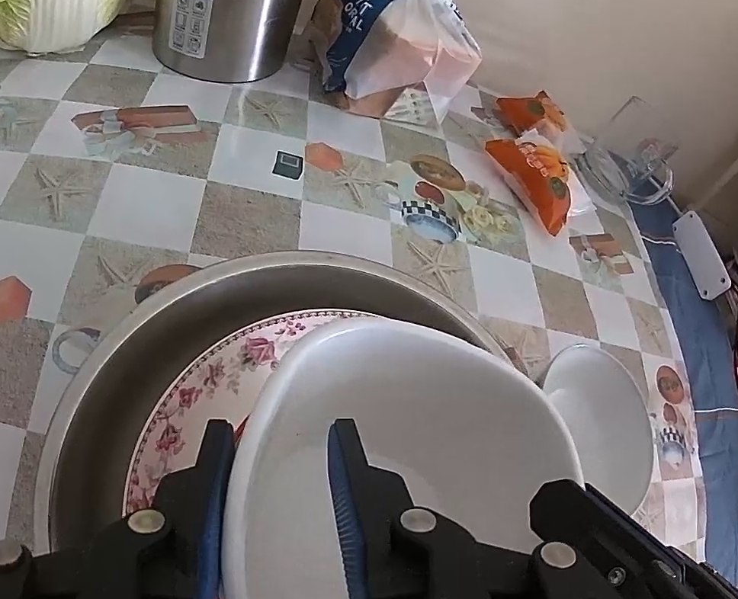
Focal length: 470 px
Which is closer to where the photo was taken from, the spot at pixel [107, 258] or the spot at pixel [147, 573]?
the spot at pixel [147, 573]
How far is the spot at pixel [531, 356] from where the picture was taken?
33.3 centimetres
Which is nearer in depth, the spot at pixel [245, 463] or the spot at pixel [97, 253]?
the spot at pixel [245, 463]
